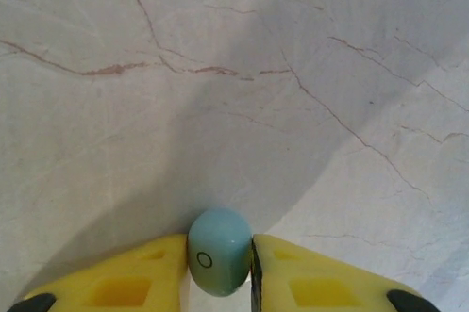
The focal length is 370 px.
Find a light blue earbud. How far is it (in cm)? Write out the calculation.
Pixel: (218, 263)
Edge pixels: (219, 207), (219, 296)
Size in pixels = 296 - 207 = 89 px
Physical size: about 2.0 cm
Distance = focal length * physical size / size in pixels = 370 * 2.0 / 89 = 8.3 cm
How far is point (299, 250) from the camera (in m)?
0.08
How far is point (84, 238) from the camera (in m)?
0.08
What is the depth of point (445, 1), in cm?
12.3
